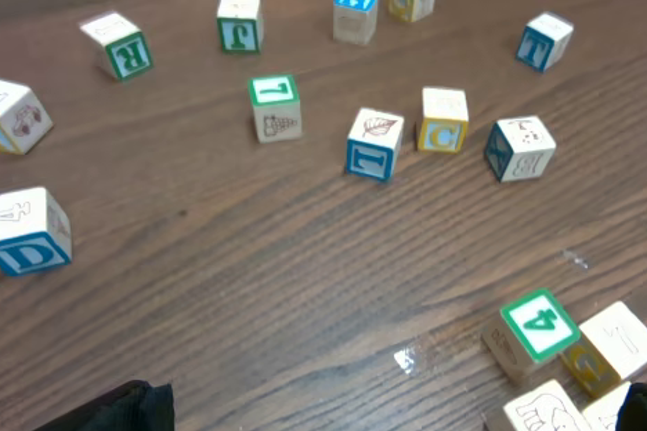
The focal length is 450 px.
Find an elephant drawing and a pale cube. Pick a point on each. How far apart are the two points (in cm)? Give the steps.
Elephant drawing: at (550, 426), depth ≈ 18.6 cm
Pale cube: at (22, 236), depth ≈ 21.6 cm
Difference in the image plane ≈ 25.7 cm
Depth difference = 21.6 - 18.6 = 3.0 cm
Distance = √(difference in the image plane² + depth difference²) = √(25.7² + 3.0²) = 25.9 cm
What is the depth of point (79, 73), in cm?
33.0
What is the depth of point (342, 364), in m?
0.22
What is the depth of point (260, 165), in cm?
29.4
